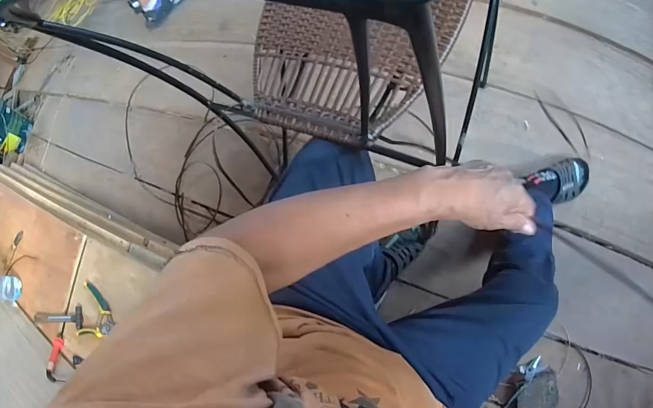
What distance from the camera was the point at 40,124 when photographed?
152.7cm

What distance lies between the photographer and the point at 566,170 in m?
0.77

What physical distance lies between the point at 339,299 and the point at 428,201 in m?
0.20

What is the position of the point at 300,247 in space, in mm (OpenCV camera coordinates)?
(-22, 37, 314)

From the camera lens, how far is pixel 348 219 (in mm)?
317

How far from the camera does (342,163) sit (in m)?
0.52

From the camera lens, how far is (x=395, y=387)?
324 millimetres

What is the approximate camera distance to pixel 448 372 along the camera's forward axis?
1.431 ft

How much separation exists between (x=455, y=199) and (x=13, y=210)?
130.4 cm

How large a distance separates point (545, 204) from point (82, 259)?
1.12 meters

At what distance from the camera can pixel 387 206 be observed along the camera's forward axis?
0.33 metres

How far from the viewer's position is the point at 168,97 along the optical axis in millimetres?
1220

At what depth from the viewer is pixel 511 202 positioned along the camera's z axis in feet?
1.13

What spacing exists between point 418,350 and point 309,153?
31.2 cm

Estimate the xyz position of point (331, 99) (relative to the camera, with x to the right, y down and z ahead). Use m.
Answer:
(0.009, -0.156, 0.538)

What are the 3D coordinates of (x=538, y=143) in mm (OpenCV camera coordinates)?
(567, -167, 859)
